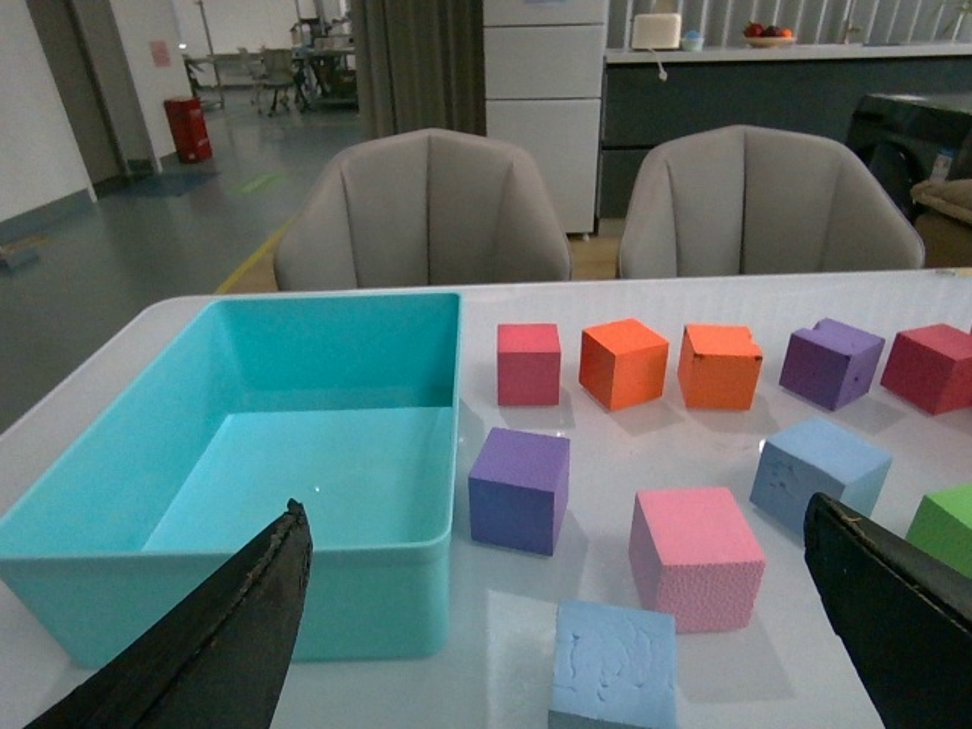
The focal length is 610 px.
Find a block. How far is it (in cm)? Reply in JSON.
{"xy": [696, 558], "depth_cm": 33.7}
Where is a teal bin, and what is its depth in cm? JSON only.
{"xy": [319, 401], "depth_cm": 60.2}
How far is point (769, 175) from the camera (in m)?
1.045
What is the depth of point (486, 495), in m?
0.407
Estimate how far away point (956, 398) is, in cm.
55.2
